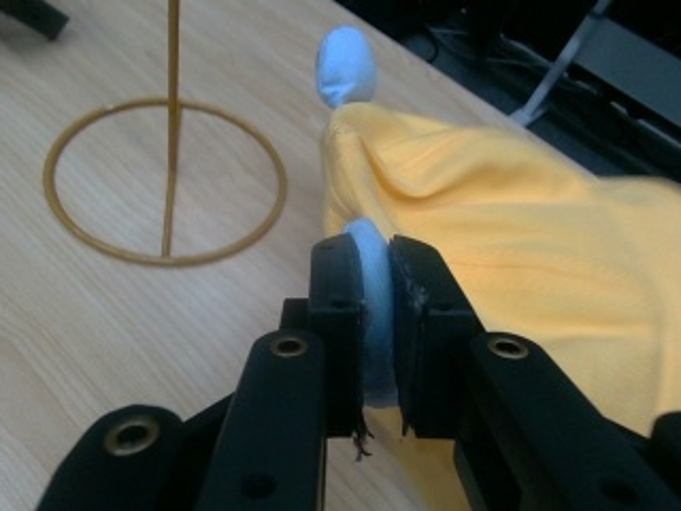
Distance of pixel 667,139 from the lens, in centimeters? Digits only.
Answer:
182.3
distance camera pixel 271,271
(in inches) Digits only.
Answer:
11.6
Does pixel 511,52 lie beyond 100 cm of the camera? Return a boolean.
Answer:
True
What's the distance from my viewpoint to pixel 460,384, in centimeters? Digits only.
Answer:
7.9
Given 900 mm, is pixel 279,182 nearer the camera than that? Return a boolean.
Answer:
True
